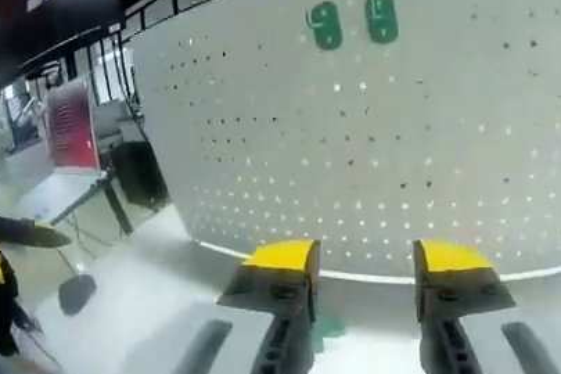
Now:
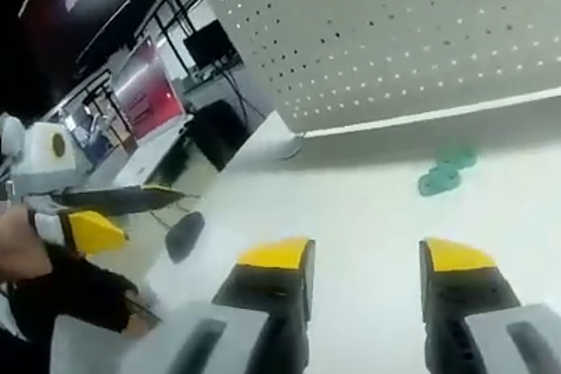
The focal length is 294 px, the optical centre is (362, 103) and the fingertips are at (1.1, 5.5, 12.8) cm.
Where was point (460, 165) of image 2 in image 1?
[326, 333]
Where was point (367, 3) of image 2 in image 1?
[283, 148]
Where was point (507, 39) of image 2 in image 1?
[424, 215]
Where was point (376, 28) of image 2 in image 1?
[287, 170]
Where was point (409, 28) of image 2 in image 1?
[322, 181]
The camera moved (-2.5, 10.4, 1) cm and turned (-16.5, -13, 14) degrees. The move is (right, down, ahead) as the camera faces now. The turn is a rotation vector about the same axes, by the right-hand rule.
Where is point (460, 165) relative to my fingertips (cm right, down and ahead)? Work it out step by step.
Same point in image 1: (326, 333)
Lens distortion: too large to triangulate
Depth ≈ 29.7 cm
Right of the camera ≈ 10.5 cm
Down from the camera ≈ 6.6 cm
From the fingertips = (right, down, depth) − fingertips = (10.5, 6.6, 29.7) − (1.1, 5.5, 12.8) = (9.4, 1.1, 16.9) cm
Between the fingers? no
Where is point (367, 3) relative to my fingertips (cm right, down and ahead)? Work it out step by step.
Same point in image 1: (283, 148)
Lens distortion: too large to triangulate
Depth ≈ 33.2 cm
Right of the camera ≈ 0.7 cm
Down from the camera ≈ -11.8 cm
From the fingertips = (right, down, depth) − fingertips = (0.7, -11.8, 33.2) − (1.1, 5.5, 12.8) = (-0.4, -17.3, 20.4) cm
Between the fingers? no
